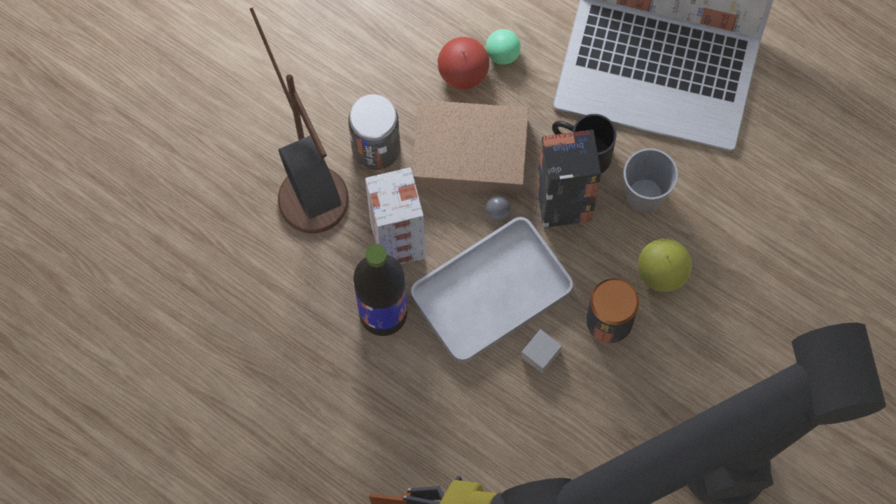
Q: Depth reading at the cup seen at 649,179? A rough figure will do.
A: Approx. 11 ft
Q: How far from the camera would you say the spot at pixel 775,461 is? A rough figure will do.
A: Approx. 10 ft
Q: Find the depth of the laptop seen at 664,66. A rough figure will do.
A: Approx. 11 ft
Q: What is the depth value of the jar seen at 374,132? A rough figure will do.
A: Approx. 10 ft
